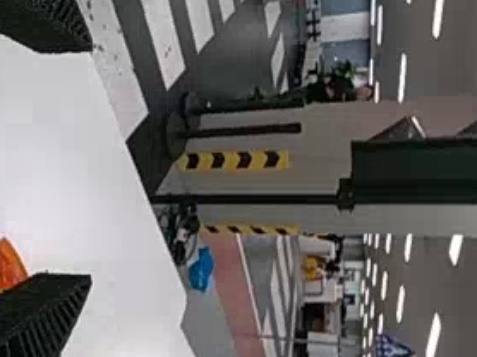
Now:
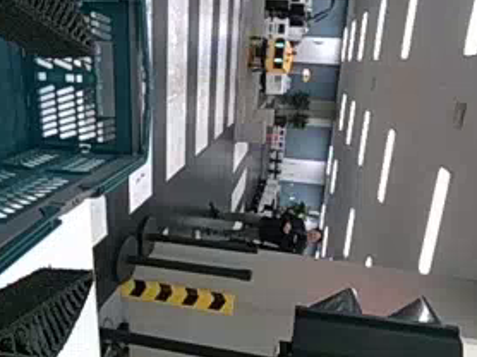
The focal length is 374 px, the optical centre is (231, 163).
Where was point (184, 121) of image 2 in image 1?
out of view
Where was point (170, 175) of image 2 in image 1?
[200, 47]
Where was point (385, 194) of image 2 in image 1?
[440, 28]
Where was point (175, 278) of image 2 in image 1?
[227, 145]
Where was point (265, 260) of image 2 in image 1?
[313, 113]
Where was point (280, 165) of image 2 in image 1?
[319, 26]
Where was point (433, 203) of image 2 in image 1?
out of view
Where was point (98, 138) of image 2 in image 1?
out of view
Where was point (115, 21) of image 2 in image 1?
out of view
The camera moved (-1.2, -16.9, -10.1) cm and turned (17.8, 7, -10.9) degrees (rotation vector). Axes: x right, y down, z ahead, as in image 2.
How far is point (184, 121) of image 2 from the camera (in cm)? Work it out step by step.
In image 1: out of view, so can't triangulate
Depth by eye ≈ 364.6 cm
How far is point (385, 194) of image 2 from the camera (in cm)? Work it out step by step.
In image 1: (440, 28)
Lens distortion: small
With the camera's turn undone = (440, 28) rotated by (-17.8, -7, 10.9) degrees = (385, 186)
Parallax in y = 186 - 194 = -8 px, too small to triangulate
Depth by eye ≈ 619.4 cm
